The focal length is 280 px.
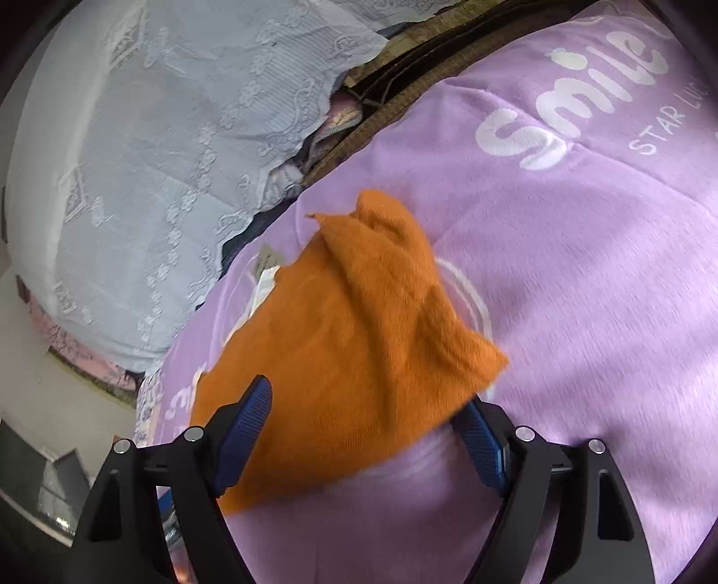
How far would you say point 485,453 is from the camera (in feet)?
0.229

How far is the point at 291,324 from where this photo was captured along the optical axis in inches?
7.49

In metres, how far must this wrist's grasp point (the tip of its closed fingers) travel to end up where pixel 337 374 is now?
0.015

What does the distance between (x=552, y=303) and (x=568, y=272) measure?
0.014m

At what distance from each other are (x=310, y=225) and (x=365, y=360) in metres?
0.185

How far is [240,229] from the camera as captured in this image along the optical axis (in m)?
0.557

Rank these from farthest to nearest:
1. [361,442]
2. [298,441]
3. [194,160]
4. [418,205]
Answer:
[194,160]
[418,205]
[298,441]
[361,442]

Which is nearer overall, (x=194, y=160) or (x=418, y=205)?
(x=418, y=205)

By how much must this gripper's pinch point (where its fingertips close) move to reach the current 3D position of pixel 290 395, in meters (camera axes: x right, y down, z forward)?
(-0.043, 0.016, 0.022)

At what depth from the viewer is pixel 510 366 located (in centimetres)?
8.4

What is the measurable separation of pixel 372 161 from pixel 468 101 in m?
0.102

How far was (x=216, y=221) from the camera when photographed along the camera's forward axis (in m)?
0.536

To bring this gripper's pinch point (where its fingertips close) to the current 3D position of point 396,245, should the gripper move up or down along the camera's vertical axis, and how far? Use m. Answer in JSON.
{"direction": "up", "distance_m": 0.068}

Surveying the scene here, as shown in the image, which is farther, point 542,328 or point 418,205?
point 418,205

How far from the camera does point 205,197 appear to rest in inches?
19.41

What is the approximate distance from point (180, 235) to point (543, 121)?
0.698 meters

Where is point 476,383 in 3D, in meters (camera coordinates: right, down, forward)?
(0.040, 0.027, 0.087)

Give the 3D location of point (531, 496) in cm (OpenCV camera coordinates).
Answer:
(4.2, 4.7, 4.6)

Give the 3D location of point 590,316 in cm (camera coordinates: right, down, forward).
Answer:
(7.5, 0.4, 6.7)

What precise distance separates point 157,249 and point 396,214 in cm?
67.5

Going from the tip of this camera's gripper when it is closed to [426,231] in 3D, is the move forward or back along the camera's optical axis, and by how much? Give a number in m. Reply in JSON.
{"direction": "forward", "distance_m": 0.025}

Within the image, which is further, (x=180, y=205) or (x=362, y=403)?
(x=180, y=205)

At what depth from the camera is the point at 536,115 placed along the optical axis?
119 millimetres

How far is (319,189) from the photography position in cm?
29.1

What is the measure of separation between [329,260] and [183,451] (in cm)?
15.8

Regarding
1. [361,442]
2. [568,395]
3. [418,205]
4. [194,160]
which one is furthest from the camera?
[194,160]

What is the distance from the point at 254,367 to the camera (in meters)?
0.205
